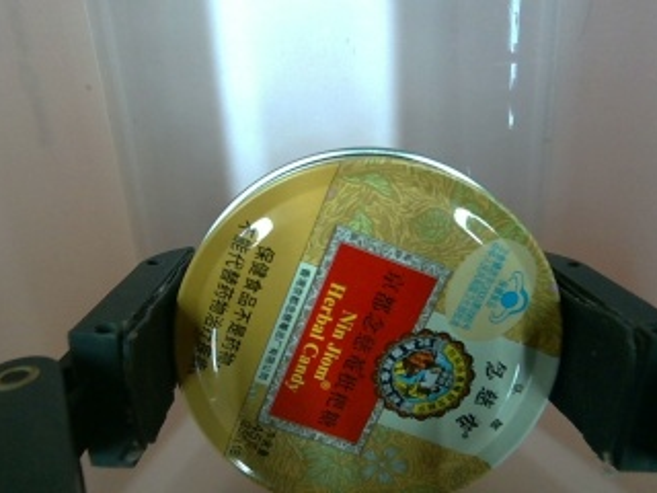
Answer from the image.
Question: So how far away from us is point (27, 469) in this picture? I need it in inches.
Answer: About 1.8 inches

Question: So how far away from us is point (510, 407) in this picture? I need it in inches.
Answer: About 2.8 inches

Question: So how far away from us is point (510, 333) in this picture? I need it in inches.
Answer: About 2.7 inches

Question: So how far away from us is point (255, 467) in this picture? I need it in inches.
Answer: About 2.9 inches

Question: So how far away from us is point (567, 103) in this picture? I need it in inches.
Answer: About 5.7 inches

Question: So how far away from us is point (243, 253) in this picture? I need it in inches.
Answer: About 2.6 inches

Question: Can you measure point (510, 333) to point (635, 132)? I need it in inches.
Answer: About 4.8 inches

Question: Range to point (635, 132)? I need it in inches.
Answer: About 5.9 inches

